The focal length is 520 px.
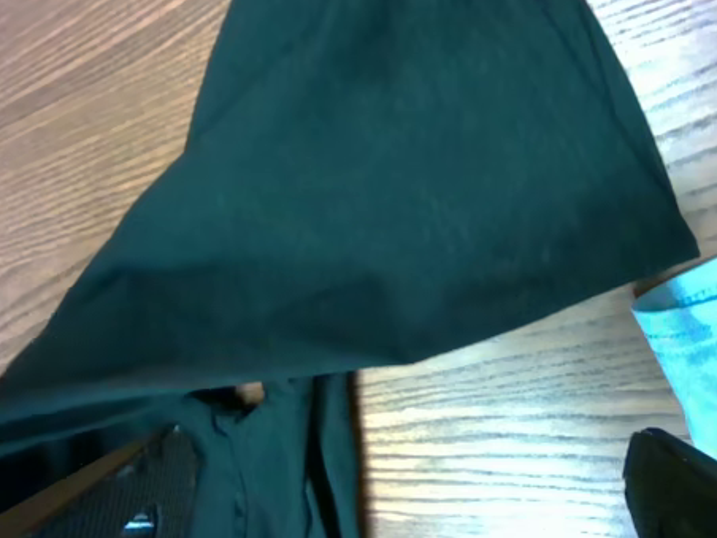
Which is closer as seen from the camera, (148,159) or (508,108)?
(508,108)

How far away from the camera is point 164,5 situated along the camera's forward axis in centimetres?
26.8

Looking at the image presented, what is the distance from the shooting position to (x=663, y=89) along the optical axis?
17.5 cm

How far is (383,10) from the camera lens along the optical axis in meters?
0.216

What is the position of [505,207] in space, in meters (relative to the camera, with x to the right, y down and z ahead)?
(0.060, -0.025, 0.205)

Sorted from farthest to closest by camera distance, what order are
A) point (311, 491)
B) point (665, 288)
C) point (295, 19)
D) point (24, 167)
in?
point (24, 167), point (311, 491), point (295, 19), point (665, 288)

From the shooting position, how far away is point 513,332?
212mm

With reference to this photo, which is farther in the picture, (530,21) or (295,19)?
(295,19)

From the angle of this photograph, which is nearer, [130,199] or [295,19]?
[295,19]

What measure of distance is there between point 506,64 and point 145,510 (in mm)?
188

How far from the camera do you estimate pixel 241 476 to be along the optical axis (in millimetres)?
288

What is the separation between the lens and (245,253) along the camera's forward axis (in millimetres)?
264

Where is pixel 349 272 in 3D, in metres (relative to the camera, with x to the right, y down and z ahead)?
(-0.003, 0.001, 0.241)

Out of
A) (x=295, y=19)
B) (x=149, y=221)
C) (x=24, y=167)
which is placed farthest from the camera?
(x=24, y=167)

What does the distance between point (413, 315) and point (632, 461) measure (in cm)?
14.4

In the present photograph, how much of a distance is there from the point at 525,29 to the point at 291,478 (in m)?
0.235

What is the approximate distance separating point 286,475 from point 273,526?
0.111 feet

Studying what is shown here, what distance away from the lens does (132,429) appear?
1.028 feet

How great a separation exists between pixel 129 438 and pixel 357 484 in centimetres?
14.6

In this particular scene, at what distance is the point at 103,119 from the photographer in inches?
11.73

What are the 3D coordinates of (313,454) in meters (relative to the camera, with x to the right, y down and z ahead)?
(-0.022, 0.093, 0.262)

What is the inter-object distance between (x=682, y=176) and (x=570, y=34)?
68 millimetres

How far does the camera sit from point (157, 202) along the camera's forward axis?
11.09 inches
